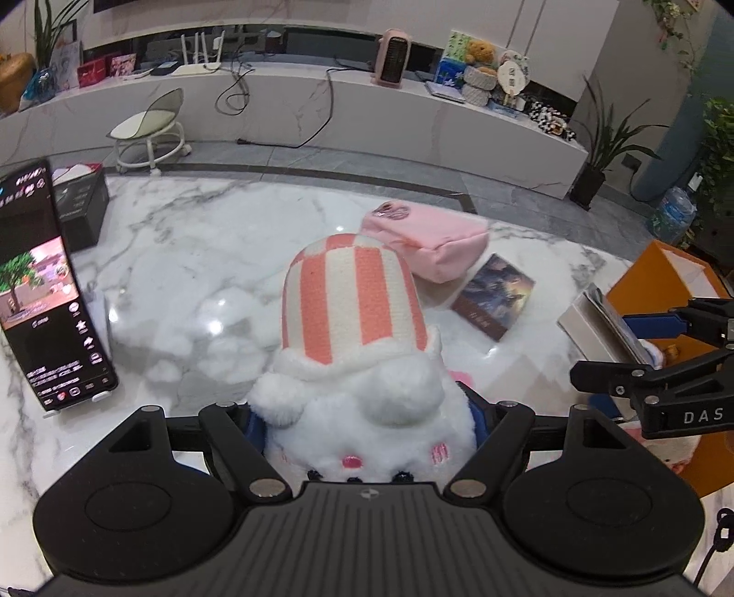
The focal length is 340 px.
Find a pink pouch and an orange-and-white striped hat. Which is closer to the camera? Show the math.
Pink pouch: pixel (439, 243), depth ≈ 27.1 cm
Orange-and-white striped hat: pixel (350, 295), depth ≈ 10.7 cm
Comparison: 10.7 < 27.1
Answer: orange-and-white striped hat
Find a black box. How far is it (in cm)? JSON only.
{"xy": [82, 214], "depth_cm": 25.1}
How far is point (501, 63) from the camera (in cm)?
114.2
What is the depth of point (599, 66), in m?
1.107
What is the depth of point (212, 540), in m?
0.042
